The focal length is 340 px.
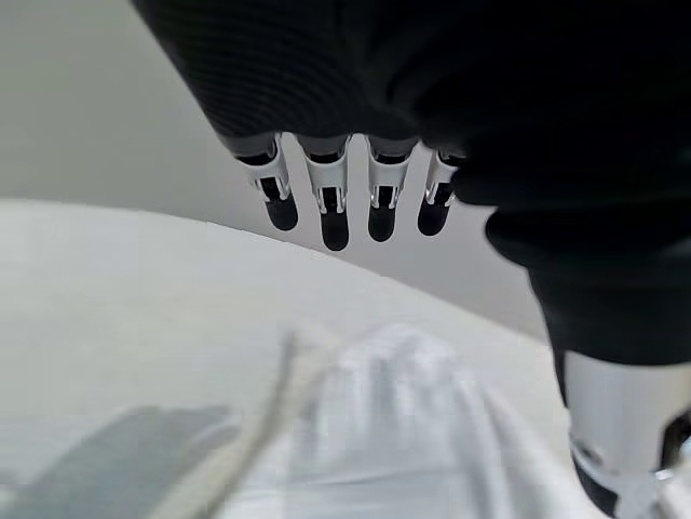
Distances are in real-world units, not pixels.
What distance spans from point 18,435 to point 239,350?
131 mm

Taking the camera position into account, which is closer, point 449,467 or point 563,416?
point 449,467

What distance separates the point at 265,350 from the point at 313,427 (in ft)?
0.243

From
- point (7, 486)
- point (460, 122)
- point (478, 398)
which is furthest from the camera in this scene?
point (478, 398)

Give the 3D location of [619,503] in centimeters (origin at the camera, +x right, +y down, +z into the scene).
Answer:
(6.0, 5.1, 7.6)

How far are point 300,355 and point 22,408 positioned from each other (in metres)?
0.172

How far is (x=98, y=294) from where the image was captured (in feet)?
0.838

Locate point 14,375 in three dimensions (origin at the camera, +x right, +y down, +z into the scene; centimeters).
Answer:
(-20.7, 5.9, 20.5)

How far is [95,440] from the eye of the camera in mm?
207

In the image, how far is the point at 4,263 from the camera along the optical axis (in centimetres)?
23.6

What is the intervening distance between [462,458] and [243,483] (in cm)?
14.8

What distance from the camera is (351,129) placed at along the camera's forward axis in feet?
0.255

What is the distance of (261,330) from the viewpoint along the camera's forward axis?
0.284 m

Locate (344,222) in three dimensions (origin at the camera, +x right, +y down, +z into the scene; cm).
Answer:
(-0.4, -3.0, 17.9)

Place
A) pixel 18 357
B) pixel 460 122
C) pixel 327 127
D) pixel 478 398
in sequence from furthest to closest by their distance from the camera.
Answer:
pixel 478 398 → pixel 18 357 → pixel 327 127 → pixel 460 122

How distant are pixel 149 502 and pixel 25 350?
4.92 inches

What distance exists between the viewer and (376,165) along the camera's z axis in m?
0.144

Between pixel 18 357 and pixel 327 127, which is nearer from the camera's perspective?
pixel 327 127

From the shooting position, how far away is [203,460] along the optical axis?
21.3 cm

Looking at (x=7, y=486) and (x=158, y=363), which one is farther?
(x=158, y=363)

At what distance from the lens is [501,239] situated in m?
0.063

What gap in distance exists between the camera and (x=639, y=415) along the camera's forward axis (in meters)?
0.063

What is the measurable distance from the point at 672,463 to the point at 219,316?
0.279m
